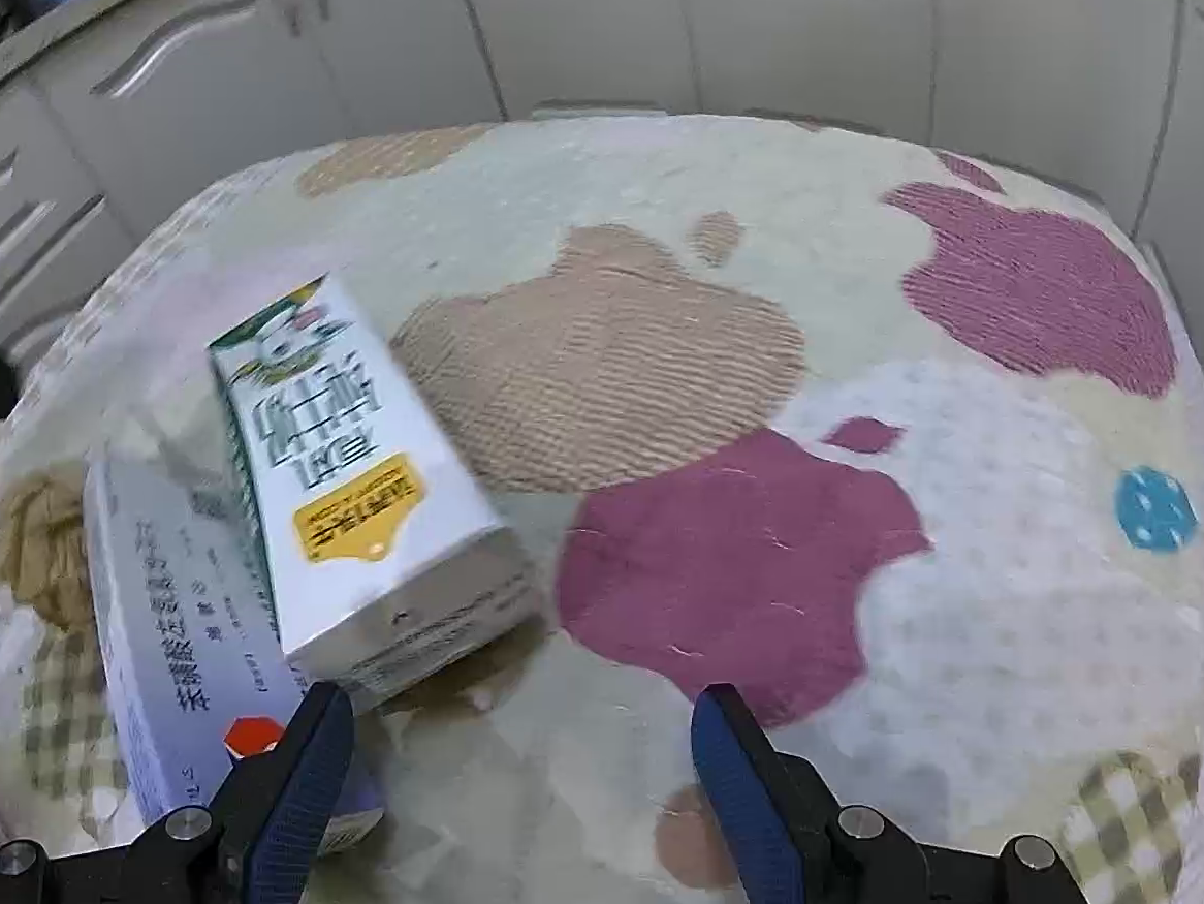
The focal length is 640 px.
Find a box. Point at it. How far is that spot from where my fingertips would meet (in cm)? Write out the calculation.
Where the fingertips would meet: at (513, 706), depth ≈ 12.9 cm
Box: at (389, 567), depth ≈ 10.8 cm
Ahead = object depth - fingertip depth = 10.8 - 12.9 = -2.1 cm
Right of the fingertips ≈ -2.1 cm
Down from the fingertips ≈ -3.0 cm
Total distance = √(ahead² + right² + down²) = √((-2.1)² + (-2.1)² + (-3.0)²) = 4.2 cm
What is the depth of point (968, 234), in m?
0.162
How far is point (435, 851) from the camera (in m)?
0.127
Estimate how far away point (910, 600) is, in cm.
11.7
